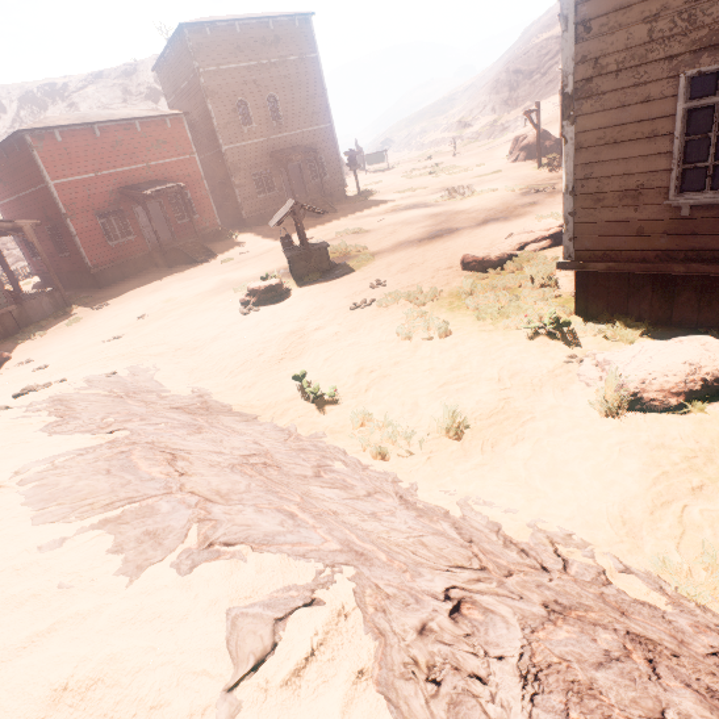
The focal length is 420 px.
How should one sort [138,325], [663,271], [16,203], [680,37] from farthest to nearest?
[16,203] > [138,325] > [663,271] > [680,37]

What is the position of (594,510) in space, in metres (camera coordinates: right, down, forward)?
(2.17, 1.39, 4.07)

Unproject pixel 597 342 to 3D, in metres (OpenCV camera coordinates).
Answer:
(3.58, -0.28, 6.52)

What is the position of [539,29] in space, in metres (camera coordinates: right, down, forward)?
(27.05, -49.90, 62.62)

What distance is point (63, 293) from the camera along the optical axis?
1687cm

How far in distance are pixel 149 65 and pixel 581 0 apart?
237ft

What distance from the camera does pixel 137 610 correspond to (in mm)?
1328

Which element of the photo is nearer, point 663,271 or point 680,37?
point 680,37

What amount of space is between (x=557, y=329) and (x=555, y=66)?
59513 millimetres

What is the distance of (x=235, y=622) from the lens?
1.28 metres

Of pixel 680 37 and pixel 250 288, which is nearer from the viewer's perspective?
pixel 680 37

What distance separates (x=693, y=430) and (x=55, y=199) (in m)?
22.9

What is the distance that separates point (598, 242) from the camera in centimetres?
652

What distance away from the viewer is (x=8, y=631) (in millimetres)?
1289

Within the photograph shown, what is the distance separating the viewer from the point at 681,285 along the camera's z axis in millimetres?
6182

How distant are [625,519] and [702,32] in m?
5.39

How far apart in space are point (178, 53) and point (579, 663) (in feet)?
102

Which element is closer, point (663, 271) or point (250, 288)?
point (663, 271)

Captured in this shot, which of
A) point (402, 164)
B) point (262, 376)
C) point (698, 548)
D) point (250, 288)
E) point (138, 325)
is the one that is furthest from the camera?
point (402, 164)

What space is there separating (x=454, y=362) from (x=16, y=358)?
13.5 metres

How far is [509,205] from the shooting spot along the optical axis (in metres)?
16.7

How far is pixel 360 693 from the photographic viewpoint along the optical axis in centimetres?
113

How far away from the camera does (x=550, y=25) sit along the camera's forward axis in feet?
199
